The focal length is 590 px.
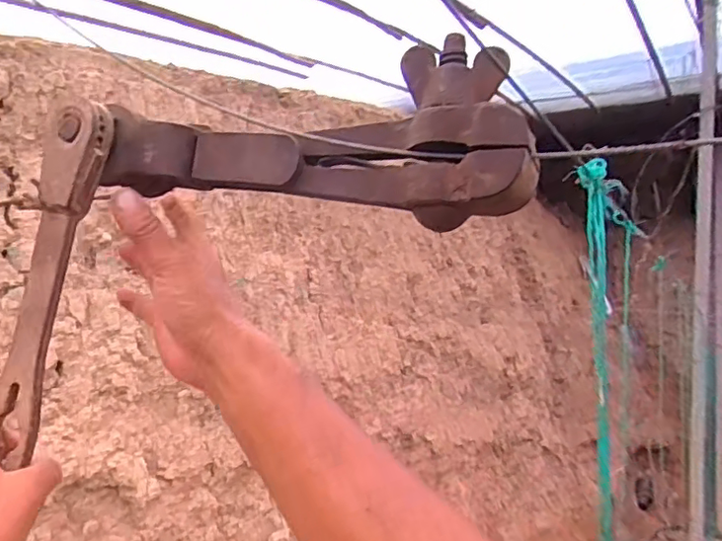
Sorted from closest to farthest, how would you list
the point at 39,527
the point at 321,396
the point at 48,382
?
the point at 321,396
the point at 39,527
the point at 48,382

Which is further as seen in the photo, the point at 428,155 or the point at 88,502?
the point at 88,502

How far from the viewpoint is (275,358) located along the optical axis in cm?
35.9

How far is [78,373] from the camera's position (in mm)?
2525

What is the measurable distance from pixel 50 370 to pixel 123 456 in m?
0.486

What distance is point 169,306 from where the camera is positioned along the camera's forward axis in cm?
37.8

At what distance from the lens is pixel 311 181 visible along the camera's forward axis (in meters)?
0.357

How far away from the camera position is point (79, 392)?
249.7 cm

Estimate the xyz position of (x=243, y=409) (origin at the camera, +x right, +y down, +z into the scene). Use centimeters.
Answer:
(-7.2, 8.5, 35.7)

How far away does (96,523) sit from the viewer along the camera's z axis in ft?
7.649

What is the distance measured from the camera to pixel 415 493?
1.074 ft

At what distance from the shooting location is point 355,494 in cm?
32.2

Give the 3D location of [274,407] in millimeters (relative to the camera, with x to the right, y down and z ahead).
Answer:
(-52, 82, 349)

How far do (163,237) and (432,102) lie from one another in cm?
18.8

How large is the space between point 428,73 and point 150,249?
0.203 m

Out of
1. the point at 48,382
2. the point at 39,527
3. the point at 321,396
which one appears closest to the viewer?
the point at 321,396

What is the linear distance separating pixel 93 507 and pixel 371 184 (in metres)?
2.511

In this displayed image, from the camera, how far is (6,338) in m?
2.333

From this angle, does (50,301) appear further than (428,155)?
Yes

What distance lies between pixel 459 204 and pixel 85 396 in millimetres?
2610

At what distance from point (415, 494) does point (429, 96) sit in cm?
21.7

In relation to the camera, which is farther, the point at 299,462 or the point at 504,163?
the point at 299,462

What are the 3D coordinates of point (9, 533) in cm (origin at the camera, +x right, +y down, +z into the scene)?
(-20.6, 15.4, 33.1)
